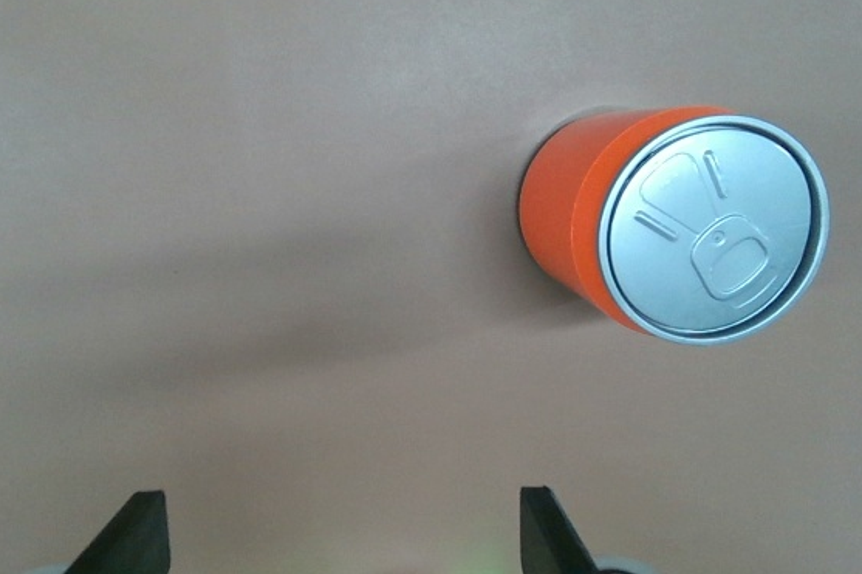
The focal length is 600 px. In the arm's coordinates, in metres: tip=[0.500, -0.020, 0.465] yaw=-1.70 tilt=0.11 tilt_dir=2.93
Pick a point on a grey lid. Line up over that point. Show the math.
Grey lid: pixel (712, 237)
Where the gripper would land: (373, 237)
Offset right in the image ≈ 0.245 m
Offset up in the image ≈ 0.028 m
Image right, in the arm's axes = (cos(yaw), sin(yaw)) = (cos(-1.70), sin(-1.70)) = (-0.129, -0.992)
Image up, in the arm's axes = (-sin(yaw), cos(yaw)) = (0.992, -0.129)
Move = offset right · image right + offset up · image up = 0.245 · (-0.129, -0.992) + 0.028 · (0.992, -0.129) = (-0.004, -0.247) m
Target = tip + move = (0.500, -0.020) + (-0.004, -0.247) = (0.496, -0.267) m
Distance to move = √((-0.004)² + (-0.247)²) = 0.247 m
Already lined up (within 0.02 m)? 0.247 ≥ 0.02, so no
